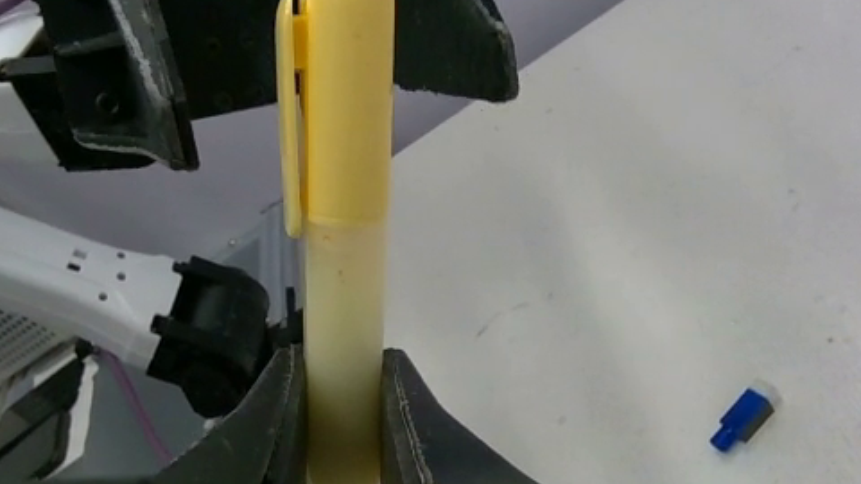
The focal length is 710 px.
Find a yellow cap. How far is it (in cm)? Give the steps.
Pixel: (334, 47)
Endpoints: (278, 100), (391, 100)
Size in pixels = 391 - 278 = 113 px
Real size ≈ 1.8 cm
Distance from the camera = focal length × real size / size in pixels = 710 × 1.8 / 113 = 11.3 cm
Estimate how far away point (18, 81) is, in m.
0.295
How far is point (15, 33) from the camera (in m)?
0.319
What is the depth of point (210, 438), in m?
0.092
